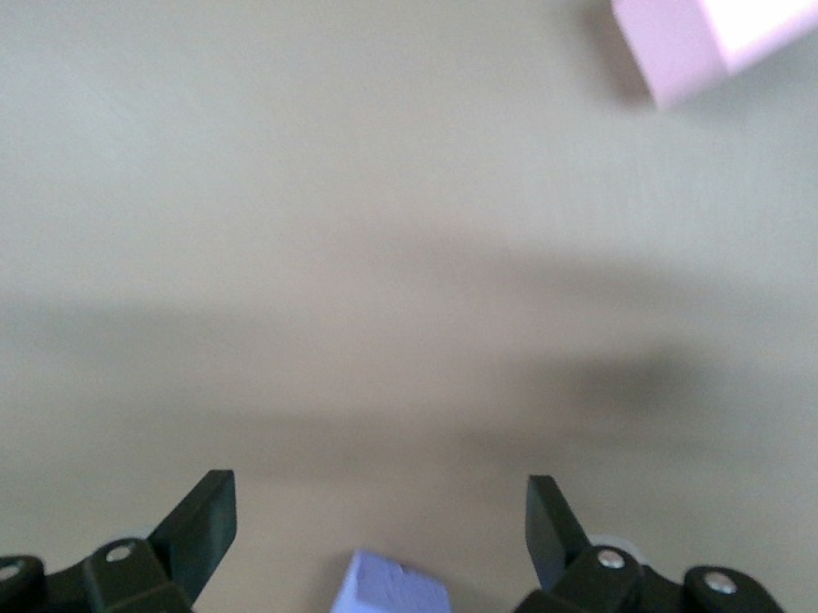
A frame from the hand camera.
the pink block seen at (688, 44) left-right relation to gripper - right
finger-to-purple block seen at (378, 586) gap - 15.6 centimeters
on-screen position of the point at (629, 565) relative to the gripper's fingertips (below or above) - below
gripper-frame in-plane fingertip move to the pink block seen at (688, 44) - right 14.0 centimeters; up 18.2 centimeters
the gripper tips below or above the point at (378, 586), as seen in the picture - above
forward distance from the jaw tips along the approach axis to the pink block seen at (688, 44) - 8.3 centimeters
